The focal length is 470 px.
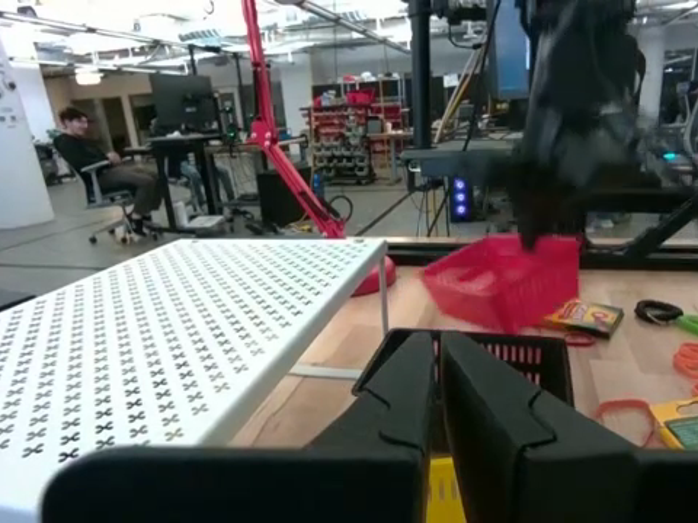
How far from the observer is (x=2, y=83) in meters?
4.36

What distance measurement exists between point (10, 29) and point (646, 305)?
5686 mm

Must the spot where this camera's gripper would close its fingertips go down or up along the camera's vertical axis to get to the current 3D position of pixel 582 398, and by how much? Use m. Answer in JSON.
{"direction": "down", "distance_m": 0.100}

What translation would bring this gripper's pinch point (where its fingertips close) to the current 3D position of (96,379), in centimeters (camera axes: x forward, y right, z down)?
(12.1, -13.7, 3.5)

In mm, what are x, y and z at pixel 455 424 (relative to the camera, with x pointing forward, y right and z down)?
(88, 20, 31)

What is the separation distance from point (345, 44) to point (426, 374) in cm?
470.1

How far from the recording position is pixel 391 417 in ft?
0.21

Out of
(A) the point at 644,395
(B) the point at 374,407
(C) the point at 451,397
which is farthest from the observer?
(A) the point at 644,395

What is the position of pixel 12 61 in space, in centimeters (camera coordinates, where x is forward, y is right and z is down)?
(464.3, -308.9, -184.5)

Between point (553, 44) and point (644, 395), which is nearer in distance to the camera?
point (553, 44)

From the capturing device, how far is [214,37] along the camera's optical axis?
4483 mm

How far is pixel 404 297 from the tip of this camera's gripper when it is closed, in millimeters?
557

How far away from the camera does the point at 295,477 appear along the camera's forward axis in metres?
0.04

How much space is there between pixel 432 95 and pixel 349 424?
1.30 metres

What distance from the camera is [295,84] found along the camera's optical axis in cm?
446.6

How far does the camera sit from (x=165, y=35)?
14.766 ft

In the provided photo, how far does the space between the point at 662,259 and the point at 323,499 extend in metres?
0.78

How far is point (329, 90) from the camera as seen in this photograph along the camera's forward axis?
444.3cm

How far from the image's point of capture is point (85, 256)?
4235 millimetres

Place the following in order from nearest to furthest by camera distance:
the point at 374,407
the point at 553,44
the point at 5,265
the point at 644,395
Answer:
the point at 374,407 → the point at 553,44 → the point at 644,395 → the point at 5,265

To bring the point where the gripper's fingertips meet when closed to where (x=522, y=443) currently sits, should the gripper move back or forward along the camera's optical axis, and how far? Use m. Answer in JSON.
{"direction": "back", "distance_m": 0.050}

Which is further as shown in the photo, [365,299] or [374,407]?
[365,299]

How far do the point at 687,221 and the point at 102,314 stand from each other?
724mm

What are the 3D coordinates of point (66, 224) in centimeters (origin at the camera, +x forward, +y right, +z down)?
(528.1, -298.8, -39.2)

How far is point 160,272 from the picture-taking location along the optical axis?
38.8 cm

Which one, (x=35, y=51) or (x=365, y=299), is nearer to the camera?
(x=365, y=299)

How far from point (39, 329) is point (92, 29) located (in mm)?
5152
